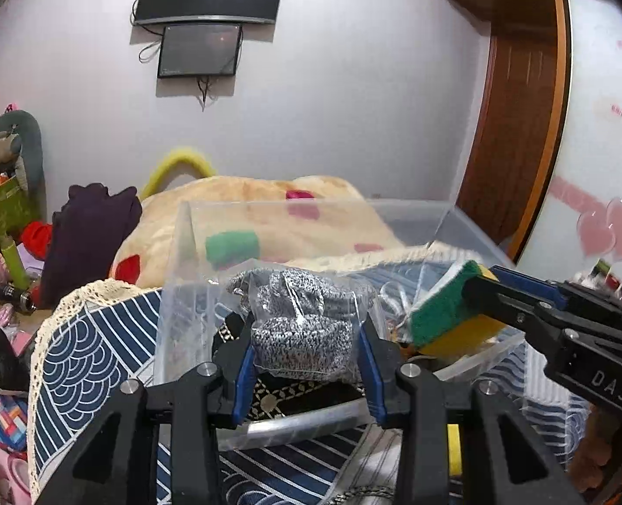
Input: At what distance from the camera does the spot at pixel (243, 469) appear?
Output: 11.4 centimetres
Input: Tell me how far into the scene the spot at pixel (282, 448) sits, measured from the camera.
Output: 12.8 centimetres
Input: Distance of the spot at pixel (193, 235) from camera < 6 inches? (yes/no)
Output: No
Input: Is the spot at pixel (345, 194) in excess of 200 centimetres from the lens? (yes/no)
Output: No
